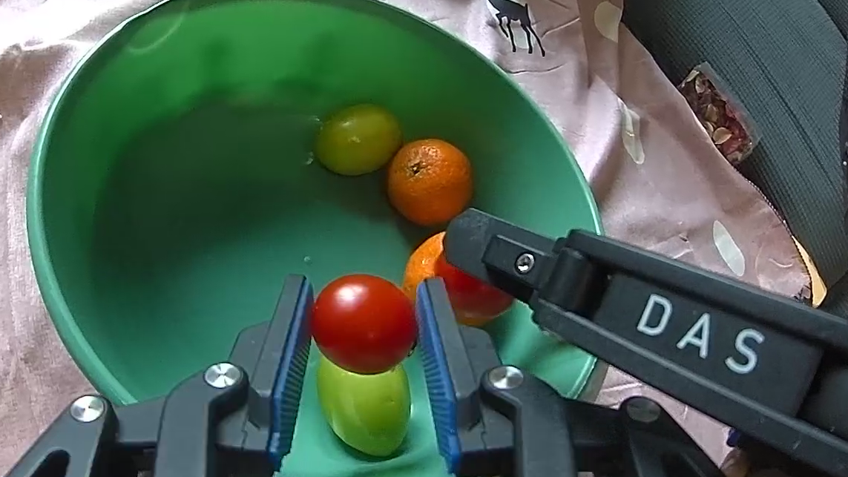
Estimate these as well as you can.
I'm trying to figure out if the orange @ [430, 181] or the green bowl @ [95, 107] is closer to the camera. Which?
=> green bowl
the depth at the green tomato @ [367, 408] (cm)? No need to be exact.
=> 14
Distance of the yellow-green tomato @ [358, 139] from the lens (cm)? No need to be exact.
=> 22
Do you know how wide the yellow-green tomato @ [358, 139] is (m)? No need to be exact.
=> 0.04
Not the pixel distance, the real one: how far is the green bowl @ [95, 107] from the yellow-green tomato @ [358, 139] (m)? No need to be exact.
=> 0.12
